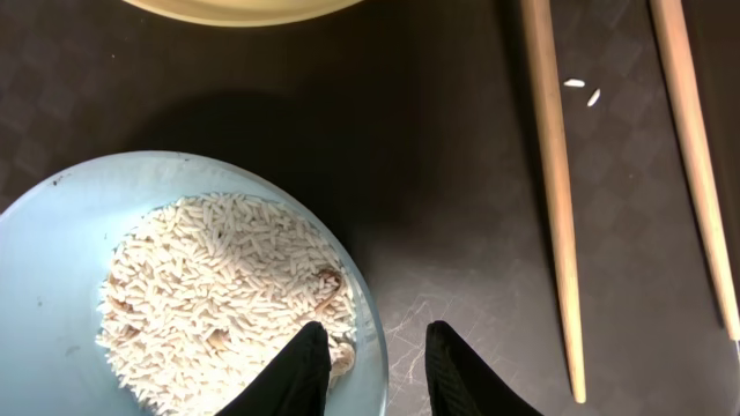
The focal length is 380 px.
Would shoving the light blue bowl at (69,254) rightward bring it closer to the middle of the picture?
Yes

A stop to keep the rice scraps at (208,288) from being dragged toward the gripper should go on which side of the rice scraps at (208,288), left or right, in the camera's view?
Right

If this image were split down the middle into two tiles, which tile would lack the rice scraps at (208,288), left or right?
Right

